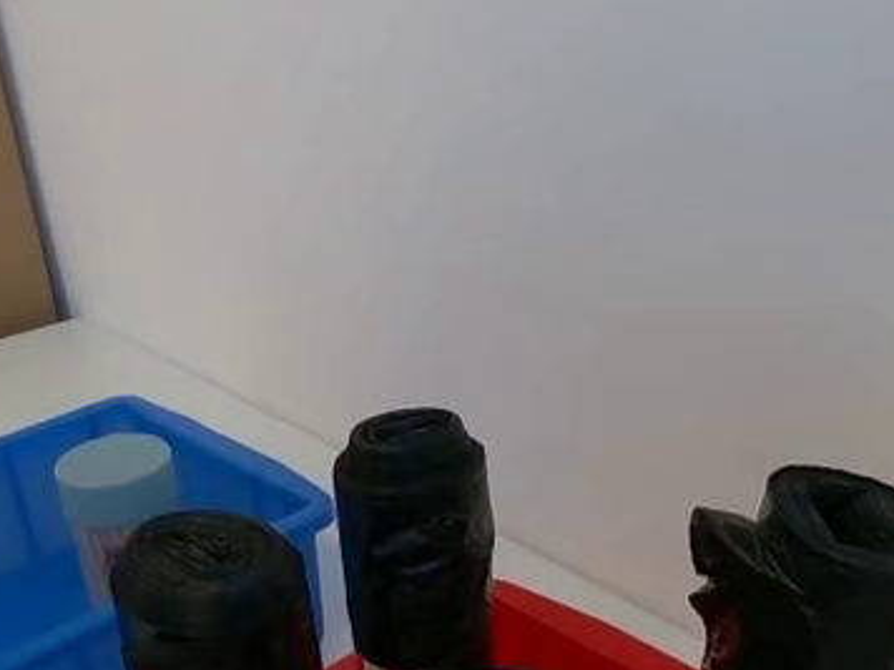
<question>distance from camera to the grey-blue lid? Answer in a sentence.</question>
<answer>The depth is 417 mm.</answer>
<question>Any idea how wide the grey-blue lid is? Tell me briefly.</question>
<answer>Best guess: 48 mm.</answer>
